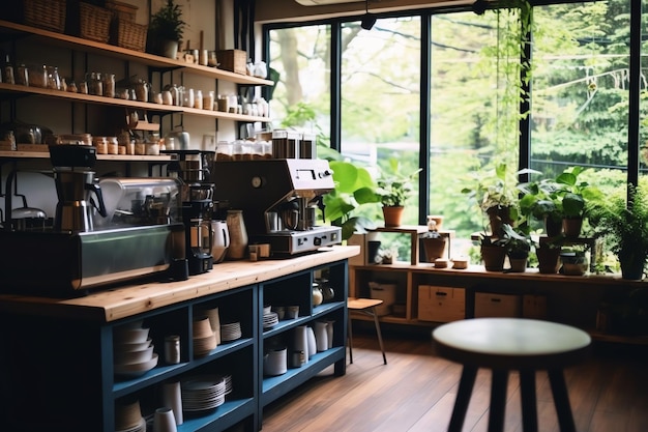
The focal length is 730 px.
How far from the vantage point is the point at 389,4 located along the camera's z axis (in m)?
5.82

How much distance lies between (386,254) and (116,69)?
8.03 ft

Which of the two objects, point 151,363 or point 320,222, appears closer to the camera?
point 151,363

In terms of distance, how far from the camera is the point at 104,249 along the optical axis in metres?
2.73

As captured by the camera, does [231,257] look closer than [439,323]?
Yes

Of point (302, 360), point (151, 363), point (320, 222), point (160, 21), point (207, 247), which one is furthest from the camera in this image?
point (320, 222)

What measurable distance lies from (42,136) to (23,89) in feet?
1.10

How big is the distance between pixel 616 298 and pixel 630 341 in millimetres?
386

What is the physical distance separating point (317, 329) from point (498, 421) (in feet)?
6.95

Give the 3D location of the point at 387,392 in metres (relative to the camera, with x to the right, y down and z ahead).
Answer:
(0.37, 1.02, 4.21)

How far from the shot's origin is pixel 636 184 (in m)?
5.27

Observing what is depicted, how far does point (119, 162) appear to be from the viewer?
4.87 meters

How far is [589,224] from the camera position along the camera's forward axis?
5.13 metres

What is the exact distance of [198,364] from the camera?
3123mm

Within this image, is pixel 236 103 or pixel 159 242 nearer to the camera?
pixel 159 242

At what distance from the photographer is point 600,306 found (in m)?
5.12

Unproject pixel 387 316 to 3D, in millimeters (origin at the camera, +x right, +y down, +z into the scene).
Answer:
(496, 782, 5680)

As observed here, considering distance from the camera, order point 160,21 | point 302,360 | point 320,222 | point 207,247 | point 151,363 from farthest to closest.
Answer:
point 320,222 > point 160,21 > point 302,360 > point 207,247 > point 151,363

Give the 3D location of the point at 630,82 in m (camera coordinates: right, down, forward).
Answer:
(2.22, -0.97, 5.27)

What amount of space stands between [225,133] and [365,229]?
146 centimetres

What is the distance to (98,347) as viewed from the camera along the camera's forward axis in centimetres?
256

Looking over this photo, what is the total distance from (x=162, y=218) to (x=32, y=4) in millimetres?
1582

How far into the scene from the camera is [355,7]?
592 cm
